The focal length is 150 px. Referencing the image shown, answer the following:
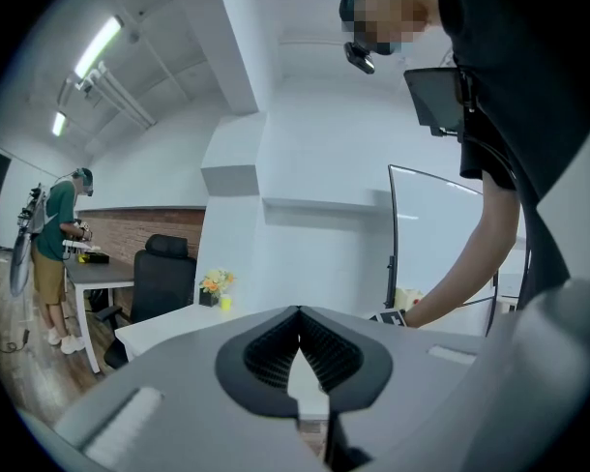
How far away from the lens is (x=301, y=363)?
1.197 feet

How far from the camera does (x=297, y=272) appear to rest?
39.88 inches

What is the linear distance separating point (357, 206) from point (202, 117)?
188.6cm

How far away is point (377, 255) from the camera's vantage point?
3.236 ft

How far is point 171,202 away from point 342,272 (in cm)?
153.8

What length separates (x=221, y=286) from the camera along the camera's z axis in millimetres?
675

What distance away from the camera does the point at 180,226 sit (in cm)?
115.8

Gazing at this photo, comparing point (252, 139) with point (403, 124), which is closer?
point (252, 139)

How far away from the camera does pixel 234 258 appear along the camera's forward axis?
87.5 centimetres

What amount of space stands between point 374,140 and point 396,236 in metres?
0.851

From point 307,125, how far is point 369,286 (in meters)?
1.378

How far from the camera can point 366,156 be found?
0.973 metres

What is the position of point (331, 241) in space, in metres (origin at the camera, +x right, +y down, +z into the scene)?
(0.259, 0.038, 1.028)

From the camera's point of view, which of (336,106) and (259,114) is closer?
(259,114)

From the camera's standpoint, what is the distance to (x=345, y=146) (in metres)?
0.997

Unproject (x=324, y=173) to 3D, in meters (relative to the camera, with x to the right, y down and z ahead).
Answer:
(0.205, -0.436, 0.961)

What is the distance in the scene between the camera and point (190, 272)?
94.8 cm

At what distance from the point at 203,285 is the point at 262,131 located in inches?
39.40

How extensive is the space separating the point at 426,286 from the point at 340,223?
27.24 inches

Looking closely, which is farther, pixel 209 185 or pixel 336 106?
pixel 336 106

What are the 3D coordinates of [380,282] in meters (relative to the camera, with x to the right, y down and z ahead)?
(0.625, 0.345, 0.955)
